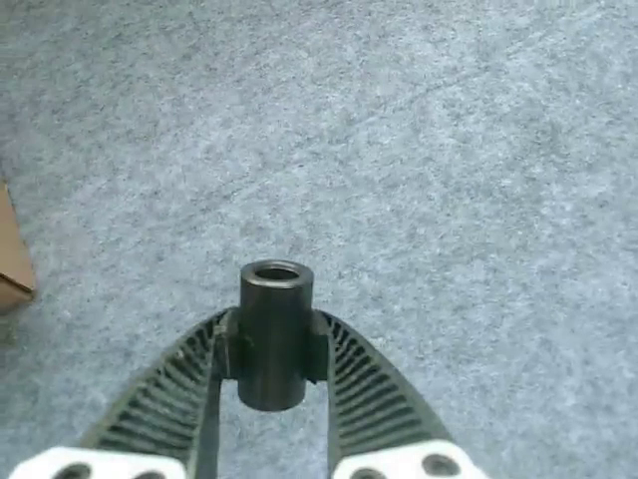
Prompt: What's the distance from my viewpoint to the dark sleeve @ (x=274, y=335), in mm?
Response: The dark sleeve @ (x=274, y=335) has a depth from the camera of 110 millimetres.

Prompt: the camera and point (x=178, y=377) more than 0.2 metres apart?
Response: No.

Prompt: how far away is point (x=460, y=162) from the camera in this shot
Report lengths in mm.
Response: From where the picture was taken, point (x=460, y=162) is about 201 millimetres away.

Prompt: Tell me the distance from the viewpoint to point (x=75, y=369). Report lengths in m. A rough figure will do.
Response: Point (x=75, y=369) is at a depth of 0.19 metres.

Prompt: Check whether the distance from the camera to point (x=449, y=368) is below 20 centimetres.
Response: Yes.

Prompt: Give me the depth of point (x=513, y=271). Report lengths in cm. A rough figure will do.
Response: Point (x=513, y=271) appears at a camera distance of 18 centimetres.

